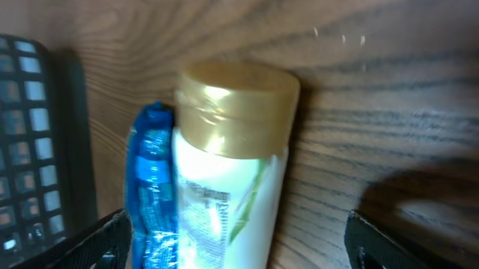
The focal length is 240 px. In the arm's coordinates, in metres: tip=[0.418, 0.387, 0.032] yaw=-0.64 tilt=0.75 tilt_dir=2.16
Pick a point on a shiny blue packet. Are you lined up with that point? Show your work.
Shiny blue packet: pixel (150, 199)
Where the gripper would land if it went straight down: (249, 214)
Gap right in the picture ≈ -0.090 m
Gap up in the picture ≈ -0.025 m, ignoring height (the point only appears above the landing spot because of the viewpoint)
Picture right, in the arm's axes = (cos(yaw), sin(yaw)) = (cos(-0.64), sin(-0.64)) = (0.802, -0.597)
Picture up, in the arm's axes = (-sin(yaw), cos(yaw)) = (0.597, 0.802)
Move = gap right × picture right + gap up × picture up = -0.090 × (0.802, -0.597) + (-0.025) × (0.597, 0.802) = (-0.087, 0.034) m
New position = tip + move = (0.418, 0.387) + (-0.087, 0.034) = (0.331, 0.421) m
Length of the move = √((-0.087)² + 0.034²) = 0.093 m
Lined up (within 0.02 m)? 0.093 ≥ 0.02, so no
